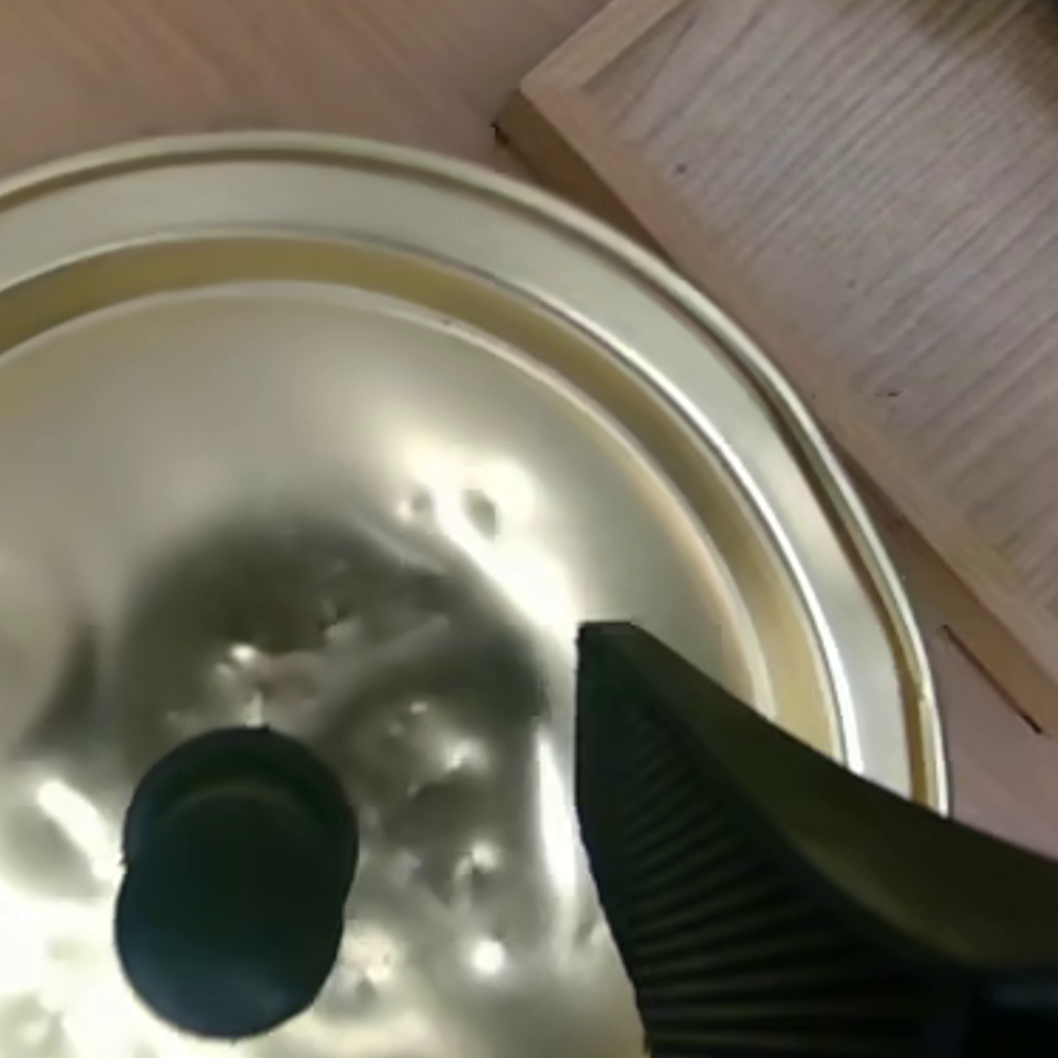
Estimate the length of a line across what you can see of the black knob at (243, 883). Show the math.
Physical span ≈ 2.4 cm
Edge pixels: (124, 872), (349, 894)
Apparent span = √((349 - 124)² + (894 - 872)²) = 226 px
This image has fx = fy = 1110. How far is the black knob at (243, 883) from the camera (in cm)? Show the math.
Distance from the camera = focal length · physical span / apparent span = 1110 · 2.4 / 226 = 11.8 cm
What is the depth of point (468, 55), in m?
0.215
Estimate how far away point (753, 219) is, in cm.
20.7
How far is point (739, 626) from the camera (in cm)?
14.0
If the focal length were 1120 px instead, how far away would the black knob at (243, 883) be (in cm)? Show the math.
Distance from the camera = focal length · physical span / apparent span = 1120 · 2.4 / 226 = 11.9 cm
